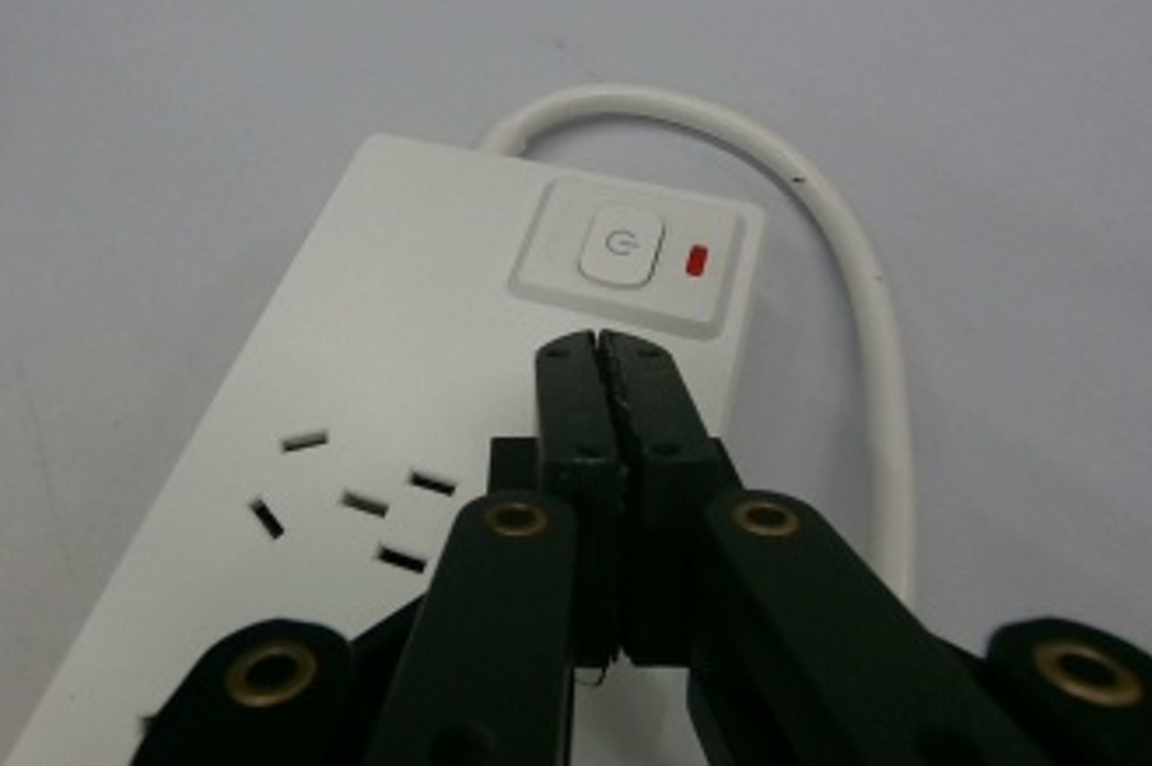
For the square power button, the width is 1.3 cm.
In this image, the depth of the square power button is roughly 13.8 cm.
